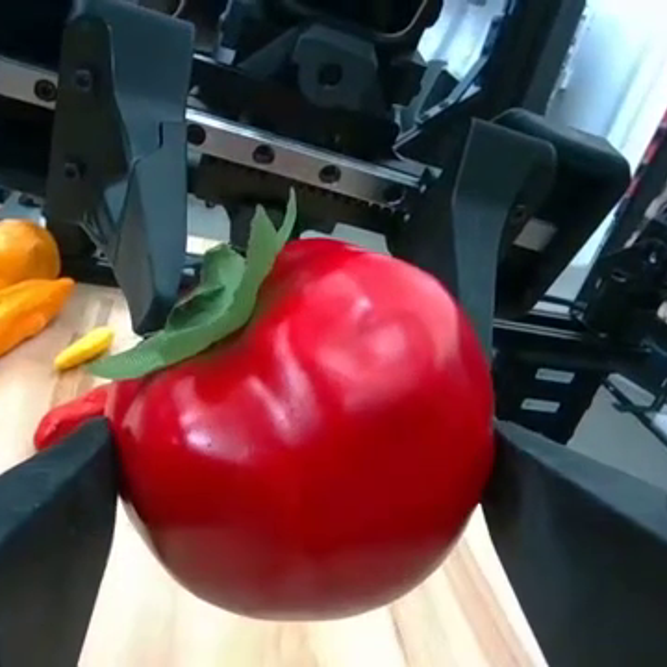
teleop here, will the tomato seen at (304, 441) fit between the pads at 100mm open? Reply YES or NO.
YES
